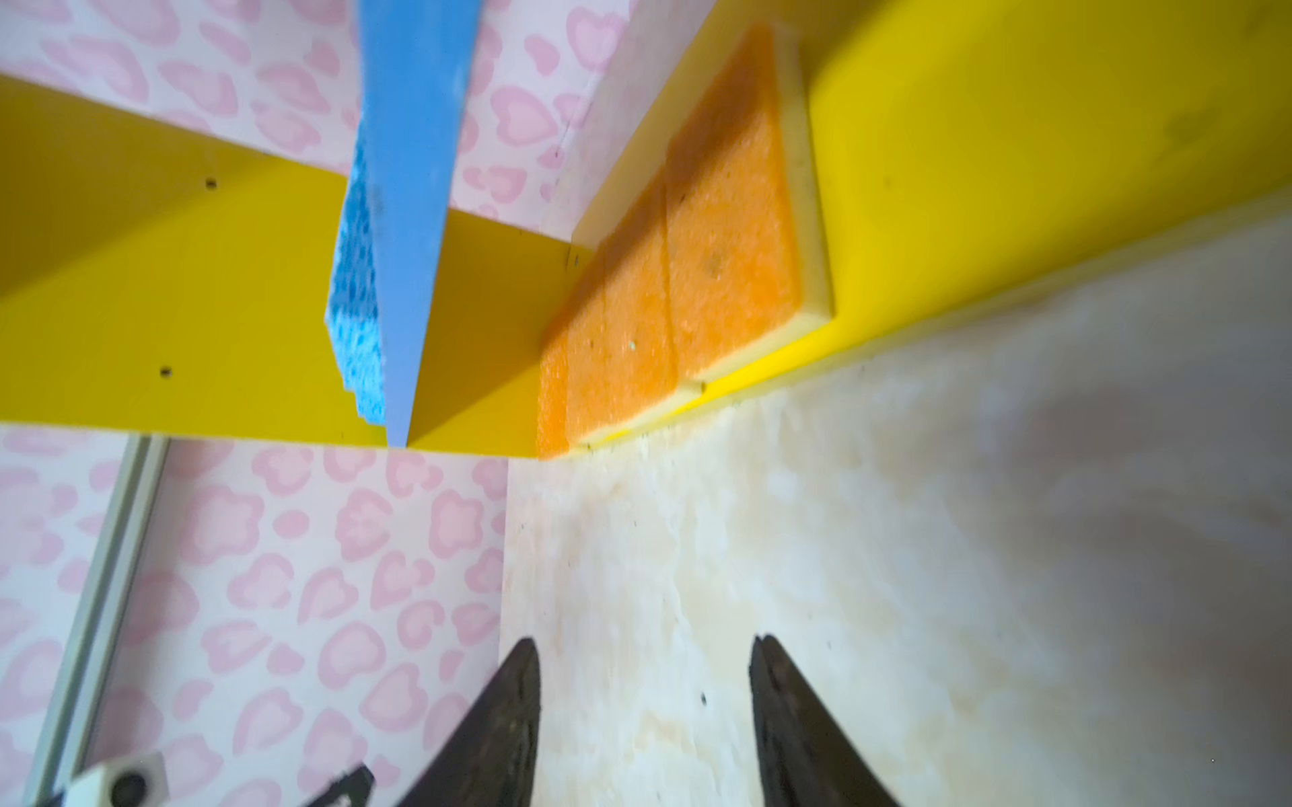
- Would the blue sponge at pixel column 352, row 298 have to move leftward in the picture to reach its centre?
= no
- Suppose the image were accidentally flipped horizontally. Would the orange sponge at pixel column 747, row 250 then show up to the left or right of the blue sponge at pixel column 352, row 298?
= left
